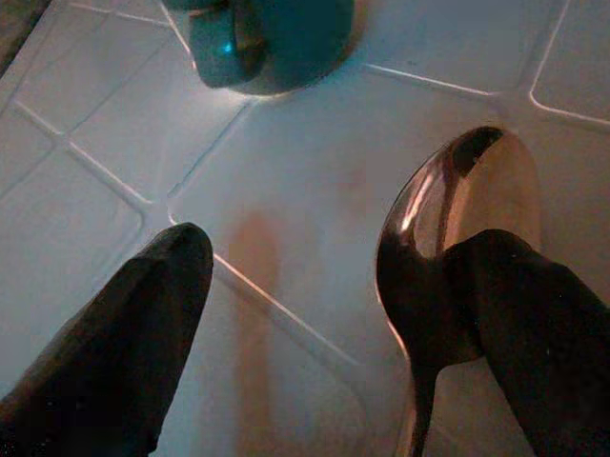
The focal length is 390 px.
How far is pixel <537, 334> from where the picture was taken?
[A] 1.6 cm
[B] 0.8 cm
[C] 3.2 cm
[D] 6.5 cm
D
Taking depth into account, what's the distance between the spoon bowl @ <457, 219> and the mug @ <267, 38>?
[A] 8.6 cm
[B] 6.0 cm
[C] 4.2 cm
A
which one is more distant the spoon bowl @ <457, 219> or the mug @ <267, 38>
[A] the mug
[B] the spoon bowl
A
Which of the two, pixel <213, 100> or pixel <299, 29>, is further from the camera?
[A] pixel <213, 100>
[B] pixel <299, 29>
A
I need to know which of pixel <208, 284> and pixel <166, 152> is farther from the camera.
[A] pixel <208, 284>
[B] pixel <166, 152>
B
Camera-to-pixel <218, 26> range?
[A] 6.3 cm
[B] 11.4 cm
B
Depth of pixel <348, 338> from the viewer?
[A] 10.7 cm
[B] 7.1 cm
[C] 24.0 cm
[D] 16.0 cm
A
Give the 3D distance separating pixel <299, 29> and pixel <537, 334>.
[A] 23.1 cm
[B] 11.5 cm
[C] 5.8 cm
[D] 2.9 cm
B
